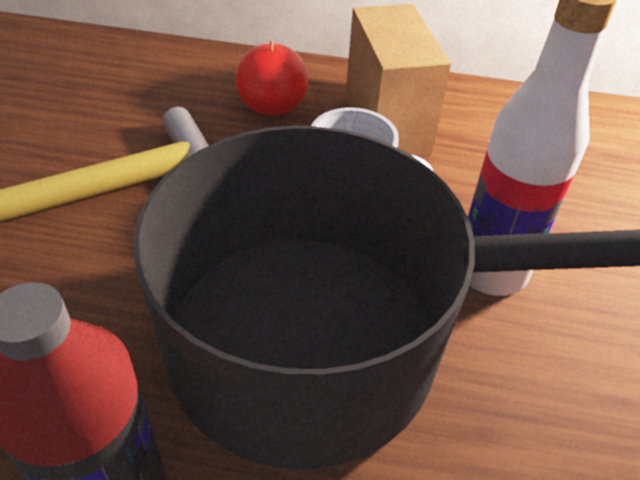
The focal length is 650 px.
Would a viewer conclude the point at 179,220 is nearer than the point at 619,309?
Yes

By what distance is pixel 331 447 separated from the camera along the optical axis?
0.385m

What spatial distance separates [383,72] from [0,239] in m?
0.340

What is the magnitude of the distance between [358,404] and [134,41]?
54.9 cm

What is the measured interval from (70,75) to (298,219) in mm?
339

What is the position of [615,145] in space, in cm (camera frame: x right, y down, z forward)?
(29.2, -9.3, 64.2)

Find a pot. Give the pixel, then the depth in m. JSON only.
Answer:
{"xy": [318, 287], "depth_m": 0.498}

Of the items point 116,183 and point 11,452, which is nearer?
point 11,452

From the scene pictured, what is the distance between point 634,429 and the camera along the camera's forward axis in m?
0.432

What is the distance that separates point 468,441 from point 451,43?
644 mm

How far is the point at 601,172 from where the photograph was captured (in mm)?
613

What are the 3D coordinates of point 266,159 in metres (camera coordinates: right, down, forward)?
(-0.038, -0.058, 0.466)

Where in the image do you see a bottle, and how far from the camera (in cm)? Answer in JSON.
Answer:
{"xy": [539, 138], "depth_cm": 40.1}

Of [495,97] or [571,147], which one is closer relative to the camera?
[571,147]

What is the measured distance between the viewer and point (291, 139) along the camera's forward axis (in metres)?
0.459

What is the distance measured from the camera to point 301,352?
0.458m

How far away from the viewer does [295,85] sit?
0.616 m

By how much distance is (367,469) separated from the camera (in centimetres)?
40.6

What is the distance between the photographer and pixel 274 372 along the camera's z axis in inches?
12.56
